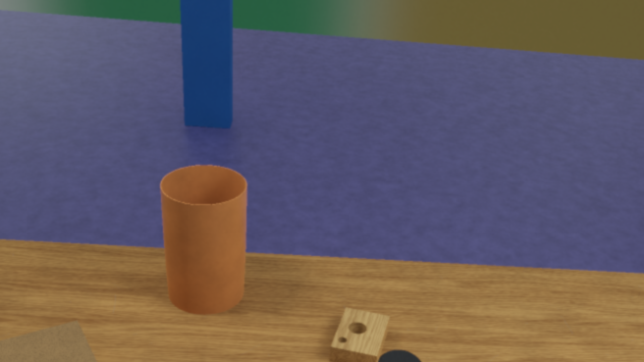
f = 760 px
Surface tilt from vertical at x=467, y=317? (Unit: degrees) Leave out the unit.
90
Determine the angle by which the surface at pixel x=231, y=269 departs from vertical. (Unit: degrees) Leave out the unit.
1
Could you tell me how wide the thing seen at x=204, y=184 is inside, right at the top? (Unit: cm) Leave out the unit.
11.9
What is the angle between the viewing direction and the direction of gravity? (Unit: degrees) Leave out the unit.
62
